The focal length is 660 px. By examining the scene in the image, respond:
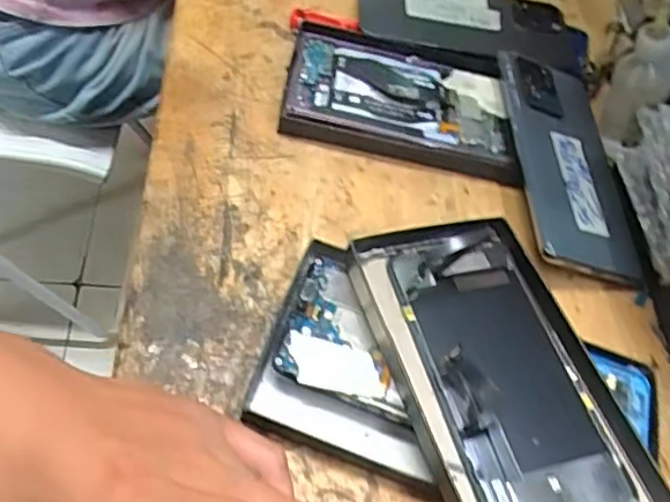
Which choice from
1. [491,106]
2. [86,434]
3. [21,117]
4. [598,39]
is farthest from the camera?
[21,117]

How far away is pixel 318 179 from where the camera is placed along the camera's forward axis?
15.21 inches

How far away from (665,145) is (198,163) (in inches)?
9.82

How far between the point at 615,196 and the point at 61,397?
331mm

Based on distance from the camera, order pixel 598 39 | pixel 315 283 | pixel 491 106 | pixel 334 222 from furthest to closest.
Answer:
pixel 598 39
pixel 491 106
pixel 334 222
pixel 315 283

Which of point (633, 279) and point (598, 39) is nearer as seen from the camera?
point (633, 279)

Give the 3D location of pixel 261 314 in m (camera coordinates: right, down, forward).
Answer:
(-0.037, 0.032, 0.330)

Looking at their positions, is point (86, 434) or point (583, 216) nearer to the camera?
point (86, 434)

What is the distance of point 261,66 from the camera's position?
42.5 cm

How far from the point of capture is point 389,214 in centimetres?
38.1

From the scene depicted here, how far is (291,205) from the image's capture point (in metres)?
0.372

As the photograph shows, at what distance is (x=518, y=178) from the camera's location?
411mm

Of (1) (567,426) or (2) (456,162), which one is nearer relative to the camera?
(1) (567,426)

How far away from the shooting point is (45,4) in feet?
1.936

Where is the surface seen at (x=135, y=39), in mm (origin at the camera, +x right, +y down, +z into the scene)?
(-197, -209, 637)

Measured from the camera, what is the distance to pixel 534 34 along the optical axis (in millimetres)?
470

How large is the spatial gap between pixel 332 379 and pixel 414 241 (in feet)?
0.285

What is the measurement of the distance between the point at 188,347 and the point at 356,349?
0.264 feet

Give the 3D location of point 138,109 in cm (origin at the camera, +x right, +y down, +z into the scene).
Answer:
(-21.1, -15.2, 69.1)

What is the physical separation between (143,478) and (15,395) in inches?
2.51

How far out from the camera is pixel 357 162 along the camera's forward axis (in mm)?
398

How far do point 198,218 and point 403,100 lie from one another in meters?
0.148

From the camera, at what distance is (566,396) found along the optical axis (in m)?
0.312
